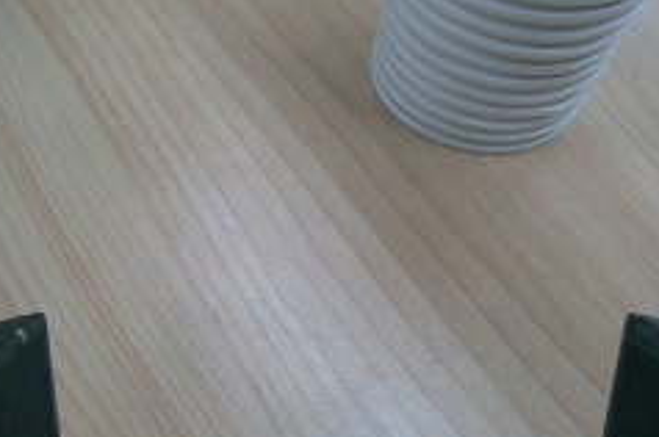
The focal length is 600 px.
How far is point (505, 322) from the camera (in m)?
0.163
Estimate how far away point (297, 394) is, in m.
0.151
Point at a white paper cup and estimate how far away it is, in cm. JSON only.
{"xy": [499, 37], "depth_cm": 15.7}
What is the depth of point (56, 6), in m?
0.224
